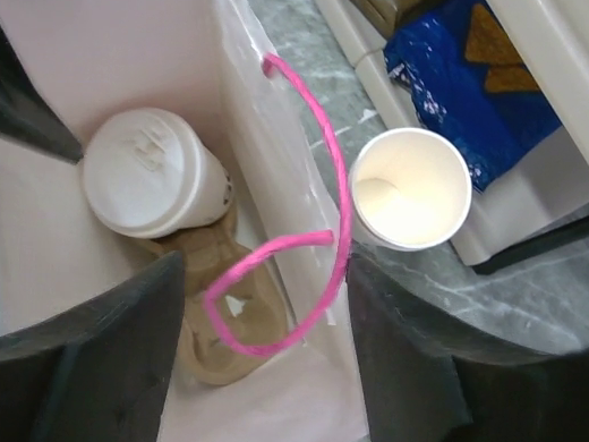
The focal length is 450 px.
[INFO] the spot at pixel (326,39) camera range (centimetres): 46.7
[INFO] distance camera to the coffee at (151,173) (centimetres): 28.5
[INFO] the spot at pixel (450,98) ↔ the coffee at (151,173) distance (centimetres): 26.7
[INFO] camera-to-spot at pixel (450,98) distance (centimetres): 39.5
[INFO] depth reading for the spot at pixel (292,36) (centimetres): 46.4
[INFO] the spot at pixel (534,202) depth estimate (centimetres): 43.3
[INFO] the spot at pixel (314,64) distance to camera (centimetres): 46.2
